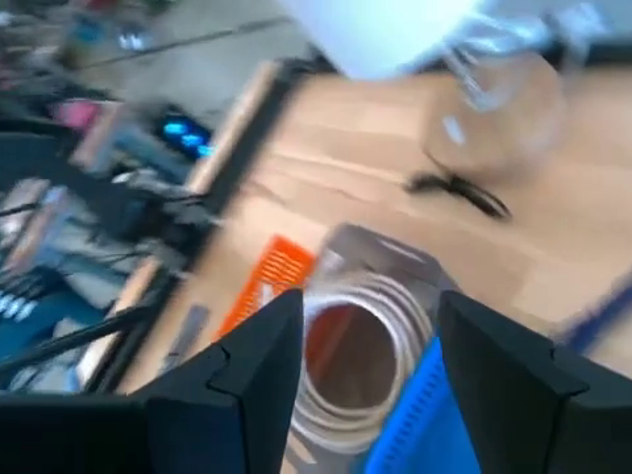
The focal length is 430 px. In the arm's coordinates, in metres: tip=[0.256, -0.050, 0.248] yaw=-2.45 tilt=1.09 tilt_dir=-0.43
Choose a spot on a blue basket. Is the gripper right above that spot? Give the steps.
Blue basket: pixel (423, 445)
Spot straight below the gripper: (612, 428)
Gap right in the image ≈ -0.133 m
Gap up in the image ≈ -0.002 m
Image right, in the arm's axes = (cos(yaw), sin(yaw)) = (cos(-2.45), sin(-2.45)) = (-0.770, -0.638)
Image up, in the arm's axes = (-sin(yaw), cos(yaw)) = (0.638, -0.770)
Move = gap right × image right + gap up × image up = -0.133 × (-0.770, -0.638) + (-0.002) × (0.638, -0.770) = (0.101, 0.086) m
New position = tip + move = (0.256, -0.050) + (0.101, 0.086) = (0.357, 0.036) m
Length of the move = √(0.101² + 0.086²) = 0.133 m
Lined up (within 0.02 m)? 0.133 ≥ 0.02, so no
